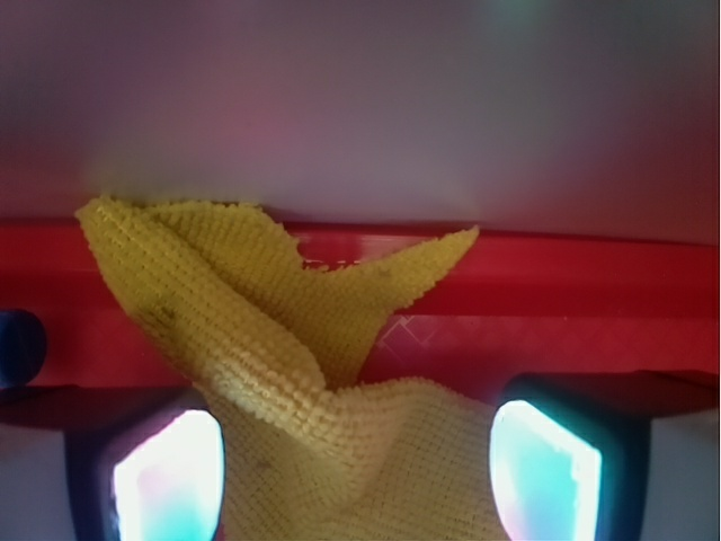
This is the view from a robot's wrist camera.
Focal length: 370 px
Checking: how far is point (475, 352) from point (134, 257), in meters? Around 0.093 m.
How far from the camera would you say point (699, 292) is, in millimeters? It's 113 mm away.
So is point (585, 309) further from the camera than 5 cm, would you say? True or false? true
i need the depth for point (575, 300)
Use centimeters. Roughly 10.9 cm.
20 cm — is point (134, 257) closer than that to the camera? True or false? true
